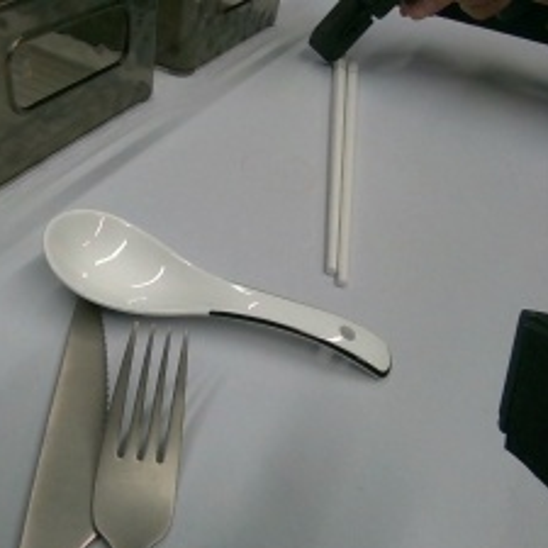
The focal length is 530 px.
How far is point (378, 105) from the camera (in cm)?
35.2
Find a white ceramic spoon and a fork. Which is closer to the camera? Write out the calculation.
White ceramic spoon: pixel (120, 269), depth ≈ 20.5 cm
Fork: pixel (137, 471), depth ≈ 15.8 cm
Depths: 15.8 < 20.5
Closer to the camera: fork
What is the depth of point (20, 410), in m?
0.17
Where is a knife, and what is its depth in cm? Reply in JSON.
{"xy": [59, 532], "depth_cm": 14.3}
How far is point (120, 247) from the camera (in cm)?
20.8
